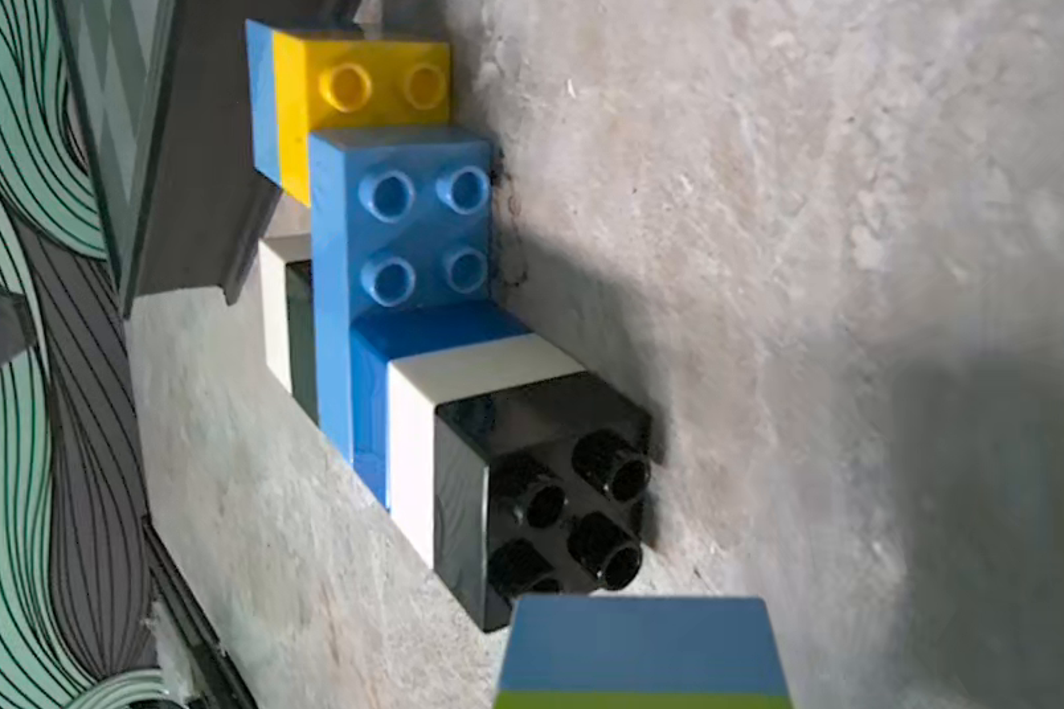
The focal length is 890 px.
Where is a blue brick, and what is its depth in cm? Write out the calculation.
Location: (399, 184)
Edges: (314, 294), (487, 294)
Apparent size = 487 - 314 = 173 px
True size: about 3.5 cm
Depth = focal length * true size / apparent size = 890 * 3.5 / 173 = 18.0 cm
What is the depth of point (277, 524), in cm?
35.3
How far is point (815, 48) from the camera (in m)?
0.111
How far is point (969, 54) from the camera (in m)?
0.096
